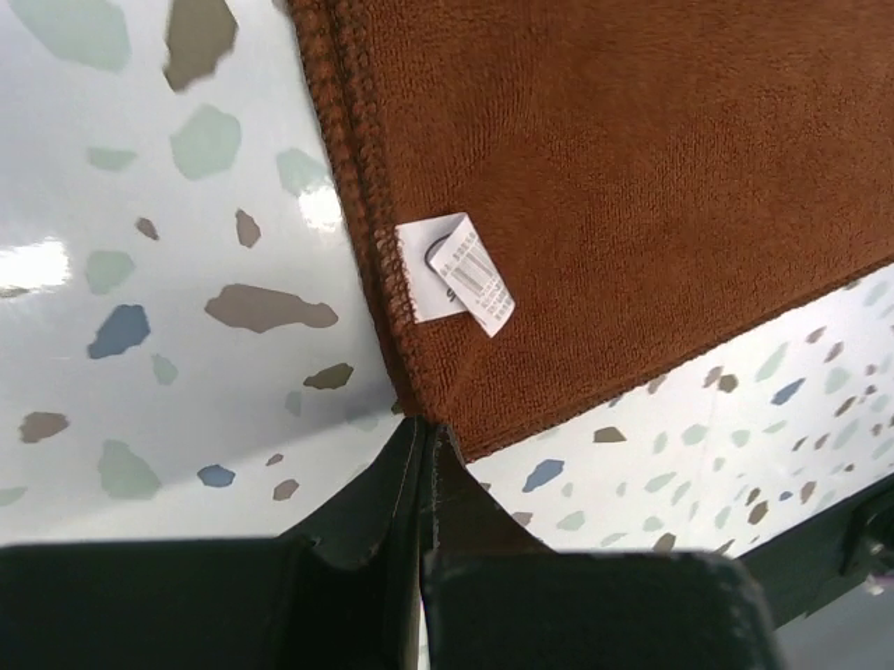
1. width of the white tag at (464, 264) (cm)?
That'd be about 1.3 cm.
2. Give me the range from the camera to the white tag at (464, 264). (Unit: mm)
145 mm from the camera.
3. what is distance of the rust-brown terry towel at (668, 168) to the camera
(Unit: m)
0.160 m.
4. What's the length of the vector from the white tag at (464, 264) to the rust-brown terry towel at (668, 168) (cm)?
Best guess: 7.0 cm.
